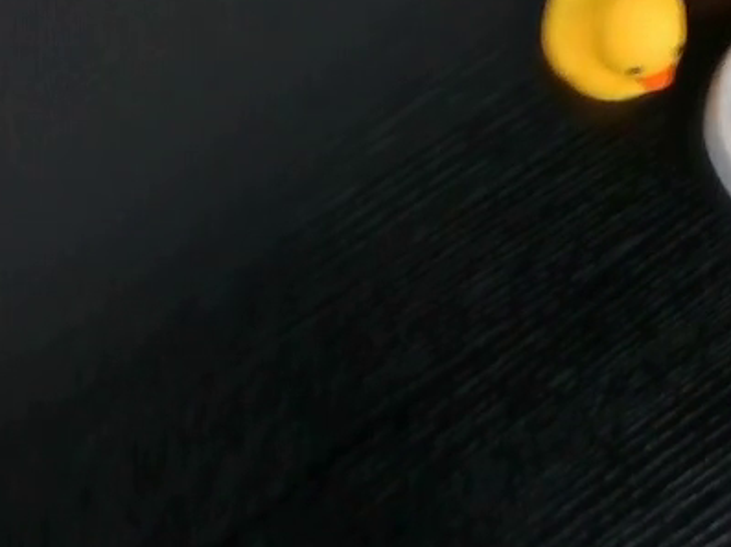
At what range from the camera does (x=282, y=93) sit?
42.8 centimetres

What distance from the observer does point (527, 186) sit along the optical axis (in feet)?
1.36

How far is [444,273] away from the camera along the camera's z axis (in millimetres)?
409

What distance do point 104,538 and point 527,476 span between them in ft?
0.49

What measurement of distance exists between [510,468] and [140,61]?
0.674 feet

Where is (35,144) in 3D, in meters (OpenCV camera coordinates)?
(-0.121, -0.048, 0.429)

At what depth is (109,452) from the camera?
0.40 meters

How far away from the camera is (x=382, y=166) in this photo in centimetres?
41.9

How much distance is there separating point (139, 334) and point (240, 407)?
4.6 centimetres

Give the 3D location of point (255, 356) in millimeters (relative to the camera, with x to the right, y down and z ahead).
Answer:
(-40, 30, 408)

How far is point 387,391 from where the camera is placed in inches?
15.85

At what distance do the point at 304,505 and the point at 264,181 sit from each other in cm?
12.0

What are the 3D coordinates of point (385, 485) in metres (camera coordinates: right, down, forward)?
(0.007, 0.075, 0.396)

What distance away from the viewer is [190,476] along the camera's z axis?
15.79 inches

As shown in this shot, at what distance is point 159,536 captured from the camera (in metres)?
0.40

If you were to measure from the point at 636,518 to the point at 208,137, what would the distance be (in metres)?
0.21

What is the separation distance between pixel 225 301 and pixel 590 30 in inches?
6.44

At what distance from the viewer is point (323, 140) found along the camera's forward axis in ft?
1.39
